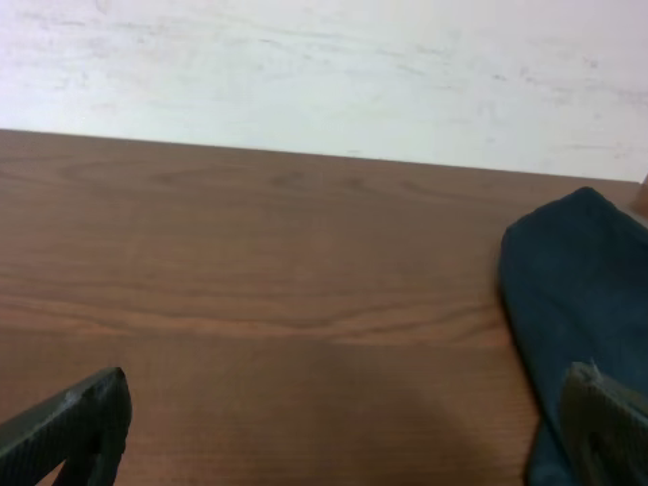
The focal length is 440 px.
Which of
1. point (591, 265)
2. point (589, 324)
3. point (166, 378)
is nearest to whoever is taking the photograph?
point (166, 378)

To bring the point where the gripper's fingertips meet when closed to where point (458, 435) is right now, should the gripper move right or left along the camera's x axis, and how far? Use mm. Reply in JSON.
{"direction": "right", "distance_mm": 81}

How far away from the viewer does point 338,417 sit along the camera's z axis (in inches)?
10.85

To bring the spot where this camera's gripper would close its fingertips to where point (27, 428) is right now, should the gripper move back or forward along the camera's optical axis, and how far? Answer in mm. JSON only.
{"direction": "back", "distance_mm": 26}

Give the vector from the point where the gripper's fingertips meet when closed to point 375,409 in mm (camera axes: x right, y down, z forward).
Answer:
(30, 74, 188)

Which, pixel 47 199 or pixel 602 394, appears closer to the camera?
pixel 602 394

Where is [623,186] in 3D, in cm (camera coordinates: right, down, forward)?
(42.6, -8.0, 60.3)

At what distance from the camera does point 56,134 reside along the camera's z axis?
0.572m

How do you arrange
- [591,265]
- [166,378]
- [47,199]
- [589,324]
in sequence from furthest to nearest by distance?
[47,199] > [591,265] > [589,324] > [166,378]

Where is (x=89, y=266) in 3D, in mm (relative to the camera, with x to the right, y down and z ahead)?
(-194, 20, 370)

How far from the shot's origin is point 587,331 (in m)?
0.319

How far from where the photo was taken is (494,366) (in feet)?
1.050

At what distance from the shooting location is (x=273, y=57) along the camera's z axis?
525mm

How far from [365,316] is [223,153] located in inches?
12.97

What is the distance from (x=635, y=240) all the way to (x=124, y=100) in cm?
58.8

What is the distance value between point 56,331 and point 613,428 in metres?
0.336

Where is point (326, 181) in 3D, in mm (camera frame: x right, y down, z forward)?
(3, -75, 536)

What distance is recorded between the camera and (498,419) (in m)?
0.283

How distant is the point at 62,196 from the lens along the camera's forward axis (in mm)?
453

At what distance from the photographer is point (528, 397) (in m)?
0.300

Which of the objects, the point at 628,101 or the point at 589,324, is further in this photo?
the point at 628,101

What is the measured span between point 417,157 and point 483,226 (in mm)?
157

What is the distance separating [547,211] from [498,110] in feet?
0.622

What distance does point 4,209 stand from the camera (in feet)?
1.396

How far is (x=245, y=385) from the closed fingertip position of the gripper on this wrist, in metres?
0.210

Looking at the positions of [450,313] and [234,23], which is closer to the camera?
[450,313]

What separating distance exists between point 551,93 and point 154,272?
516 millimetres
